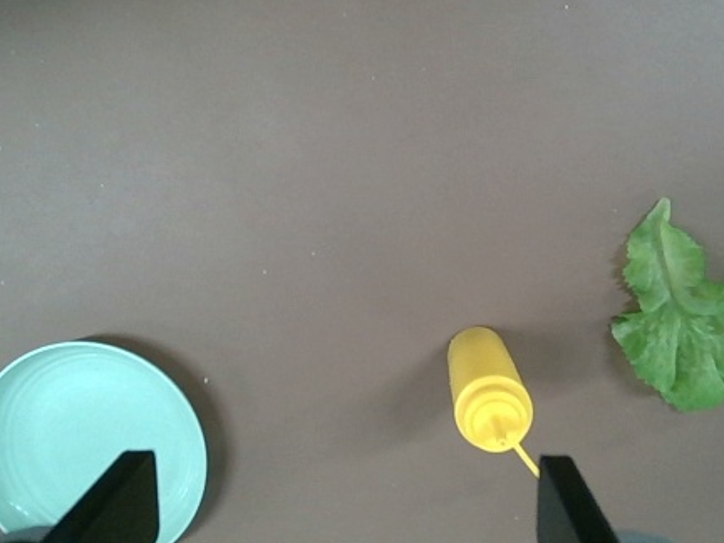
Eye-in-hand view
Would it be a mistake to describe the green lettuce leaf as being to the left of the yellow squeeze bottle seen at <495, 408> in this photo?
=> yes
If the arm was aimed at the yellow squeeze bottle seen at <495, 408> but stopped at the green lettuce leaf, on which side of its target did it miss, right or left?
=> right
